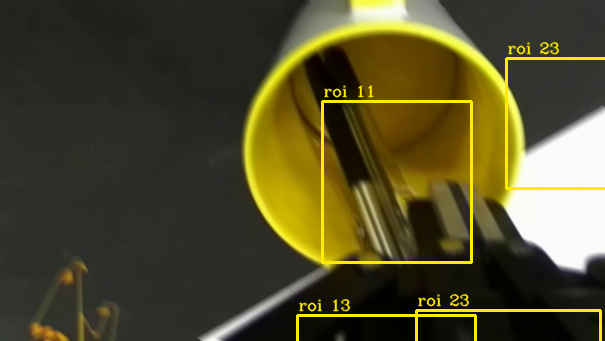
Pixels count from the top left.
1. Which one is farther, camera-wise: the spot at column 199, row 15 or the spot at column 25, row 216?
The spot at column 25, row 216.
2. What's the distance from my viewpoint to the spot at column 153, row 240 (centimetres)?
32.4 cm.
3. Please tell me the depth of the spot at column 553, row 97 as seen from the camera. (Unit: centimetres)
26.7 cm.
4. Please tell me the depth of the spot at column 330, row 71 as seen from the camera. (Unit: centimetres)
21.3 cm.
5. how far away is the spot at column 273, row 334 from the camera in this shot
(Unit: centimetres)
9.9 cm.
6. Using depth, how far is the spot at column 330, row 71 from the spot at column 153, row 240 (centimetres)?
15.8 cm.
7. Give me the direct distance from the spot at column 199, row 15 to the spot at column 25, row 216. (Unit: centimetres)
14.6 cm.
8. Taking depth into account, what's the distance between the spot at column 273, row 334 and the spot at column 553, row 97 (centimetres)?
21.5 cm.
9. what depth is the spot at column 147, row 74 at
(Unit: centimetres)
28.2 cm.
